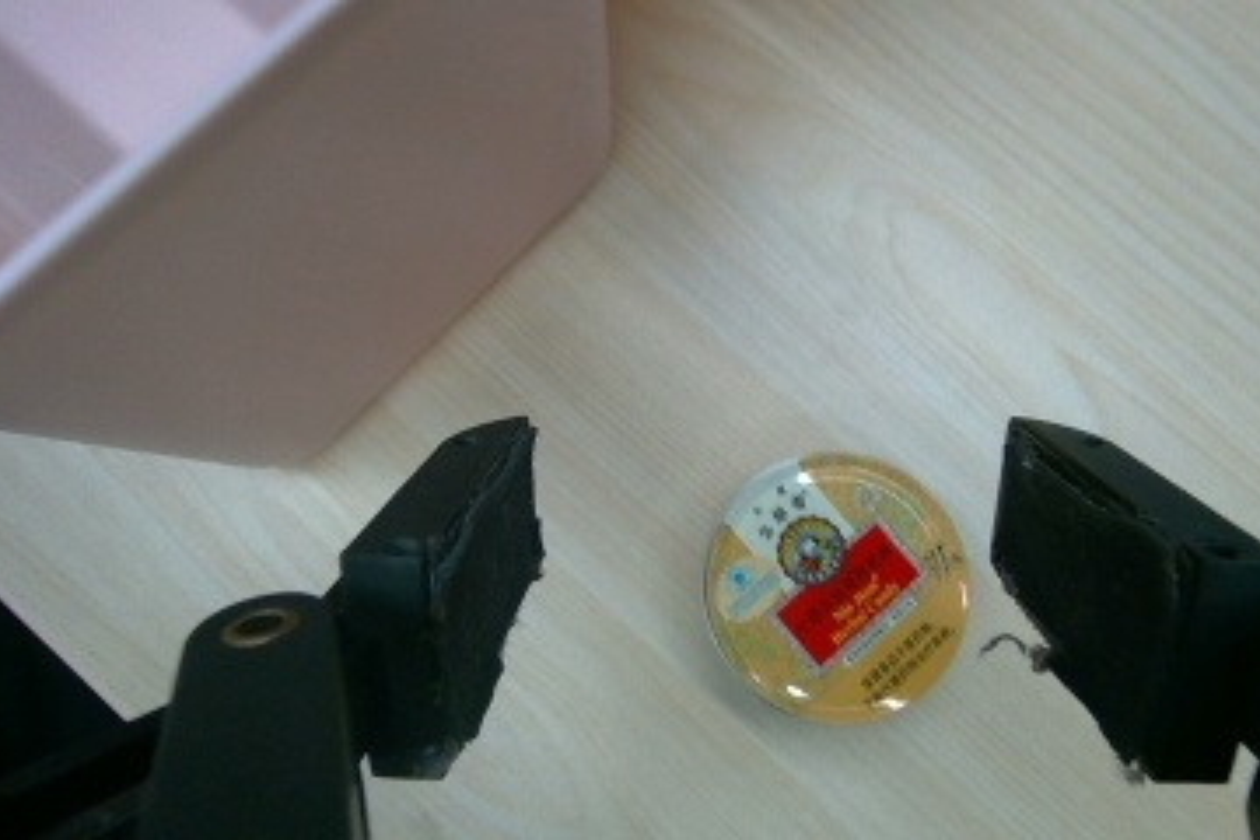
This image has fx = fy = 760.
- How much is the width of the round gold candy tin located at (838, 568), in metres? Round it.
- about 0.07 m
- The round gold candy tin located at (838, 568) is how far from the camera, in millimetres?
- about 198 mm
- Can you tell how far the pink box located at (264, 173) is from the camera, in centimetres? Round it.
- about 12 cm
